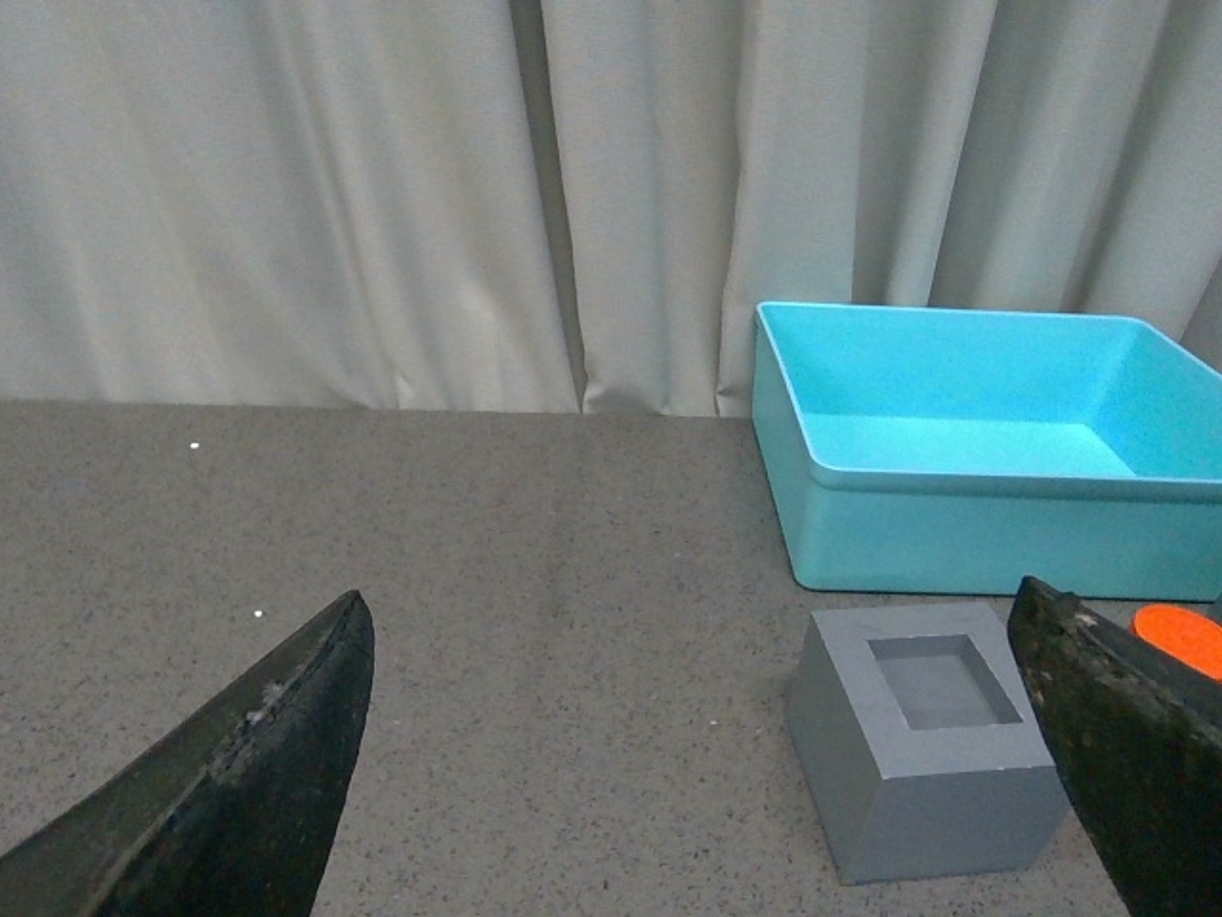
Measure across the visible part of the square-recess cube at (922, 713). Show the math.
Actual size ~ 11.5 cm
Endpoints: (913, 607), (937, 873)
Apparent size = sqrt((937 - 913)**2 + (873 - 607)**2) = 267 px
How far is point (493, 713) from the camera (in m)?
0.404
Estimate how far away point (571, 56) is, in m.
0.493
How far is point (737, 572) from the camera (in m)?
0.503
